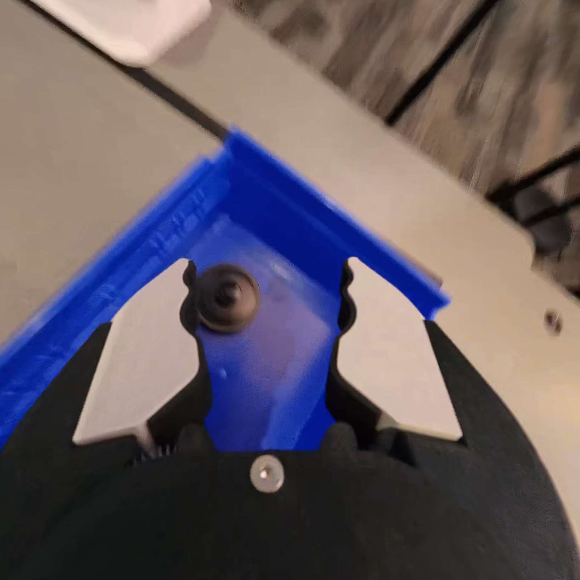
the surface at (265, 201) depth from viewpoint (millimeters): 246
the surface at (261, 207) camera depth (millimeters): 255
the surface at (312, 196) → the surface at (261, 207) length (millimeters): 58
